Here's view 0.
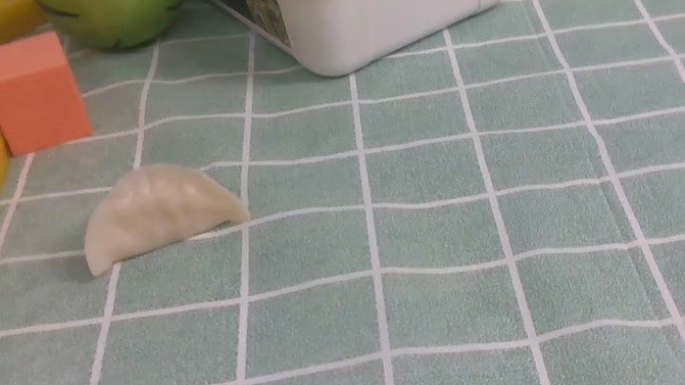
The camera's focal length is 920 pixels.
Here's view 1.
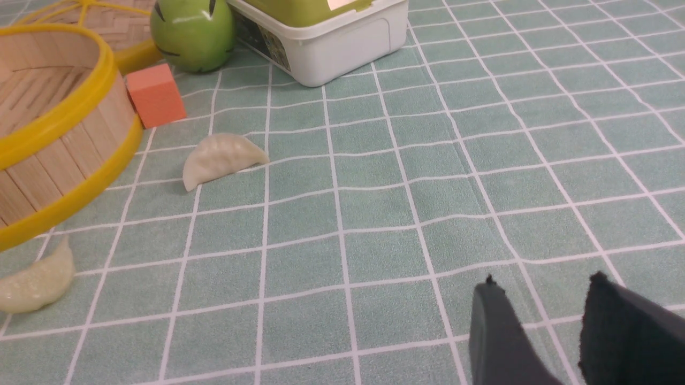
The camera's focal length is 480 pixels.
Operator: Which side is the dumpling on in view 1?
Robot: Left
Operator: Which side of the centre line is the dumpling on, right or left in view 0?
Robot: Left
